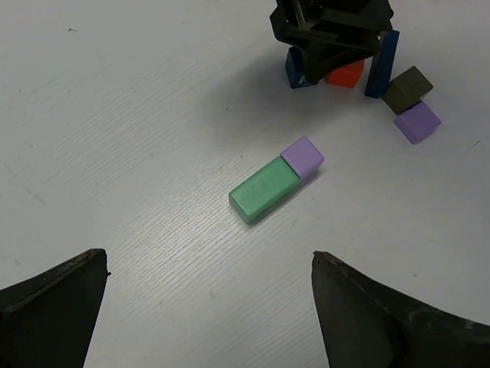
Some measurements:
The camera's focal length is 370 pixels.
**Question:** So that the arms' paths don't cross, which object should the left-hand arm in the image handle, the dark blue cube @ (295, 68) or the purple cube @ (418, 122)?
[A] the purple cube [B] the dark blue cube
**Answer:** B

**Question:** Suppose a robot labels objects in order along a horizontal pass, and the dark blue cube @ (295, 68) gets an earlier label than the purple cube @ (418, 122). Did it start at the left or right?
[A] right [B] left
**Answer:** B

